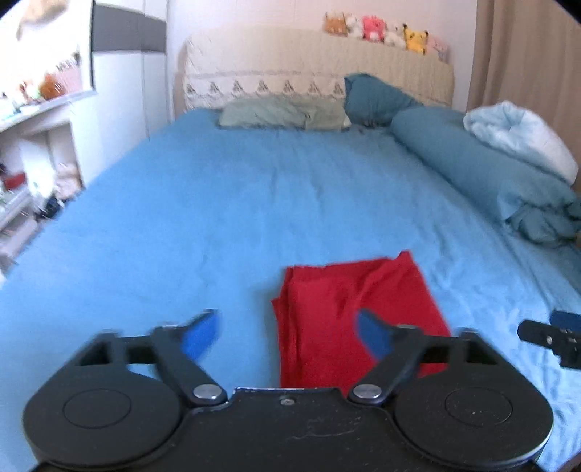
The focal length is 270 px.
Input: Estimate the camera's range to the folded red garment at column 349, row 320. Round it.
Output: 13 in or so.
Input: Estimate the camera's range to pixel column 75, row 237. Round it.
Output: 18 in or so.
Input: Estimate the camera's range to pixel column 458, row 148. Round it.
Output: 29 in or so.
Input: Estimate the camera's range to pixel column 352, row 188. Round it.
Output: 28 in or so.
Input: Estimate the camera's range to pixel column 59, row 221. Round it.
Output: 19 in or so.
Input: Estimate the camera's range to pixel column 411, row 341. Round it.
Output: 3 in or so.
